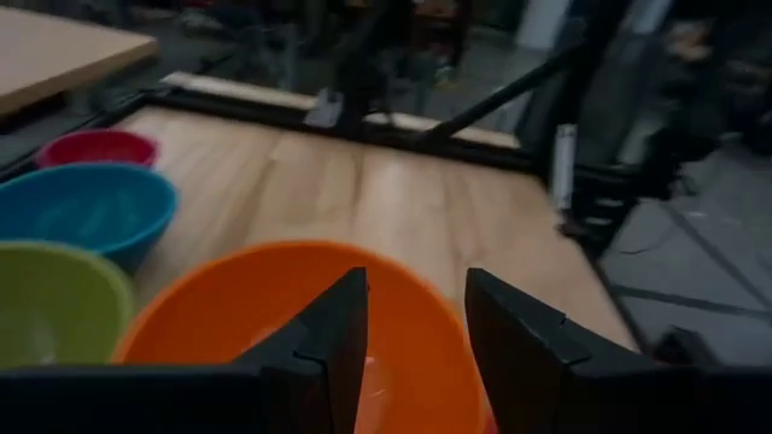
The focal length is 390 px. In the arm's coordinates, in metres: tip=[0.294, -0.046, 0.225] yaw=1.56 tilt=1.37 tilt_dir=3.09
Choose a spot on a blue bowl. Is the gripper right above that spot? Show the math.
Blue bowl: at (98, 206)
Spot straight below the gripper: below the image
Offset right in the image ≈ -0.274 m
Offset up in the image ≈ 0.256 m
Image right, in the arm's axes = (cos(yaw), sin(yaw)) = (cos(1.56), sin(1.56)) = (0.011, 1.000)
Image up, in the arm's axes = (-sin(yaw), cos(yaw)) = (-1.000, 0.011)
Move = offset right × image right + offset up × image up = -0.274 × (0.011, 1.000) + 0.256 × (-1.000, 0.011) = (-0.259, -0.271) m
Target = tip + move = (0.294, -0.046) + (-0.259, -0.271) = (0.035, -0.317) m
Distance to move = √((-0.259)² + (-0.271)²) = 0.375 m
Lined up (within 0.02 m)? 0.375 ≥ 0.02, so no
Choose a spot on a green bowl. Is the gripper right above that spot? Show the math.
Green bowl: at (65, 289)
Spot straight below the gripper: below the image
Offset right in the image ≈ -0.218 m
Offset up in the image ≈ 0.131 m
Image right, in the arm's axes = (cos(yaw), sin(yaw)) = (cos(1.56), sin(1.56)) = (0.011, 1.000)
Image up, in the arm's axes = (-sin(yaw), cos(yaw)) = (-1.000, 0.011)
Move = offset right × image right + offset up × image up = -0.218 × (0.011, 1.000) + 0.131 × (-1.000, 0.011) = (-0.133, -0.217) m
Target = tip + move = (0.294, -0.046) + (-0.133, -0.217) = (0.161, -0.263) m
Distance to move = √((-0.133)² + (-0.217)²) = 0.255 m
Lined up (within 0.02 m)? 0.255 ≥ 0.02, so no
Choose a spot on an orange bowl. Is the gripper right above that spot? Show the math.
Orange bowl: at (221, 309)
Spot straight below the gripper: below the image
Offset right in the image ≈ -0.106 m
Offset up in the image ≈ 0.131 m
Image right, in the arm's axes = (cos(yaw), sin(yaw)) = (cos(1.56), sin(1.56)) = (0.011, 1.000)
Image up, in the arm's axes = (-sin(yaw), cos(yaw)) = (-1.000, 0.011)
Move = offset right × image right + offset up × image up = -0.106 × (0.011, 1.000) + 0.131 × (-1.000, 0.011) = (-0.132, -0.105) m
Target = tip + move = (0.294, -0.046) + (-0.132, -0.105) = (0.162, -0.151) m
Distance to move = √((-0.132)² + (-0.105)²) = 0.169 m
Lined up (within 0.02 m)? 0.169 ≥ 0.02, so no
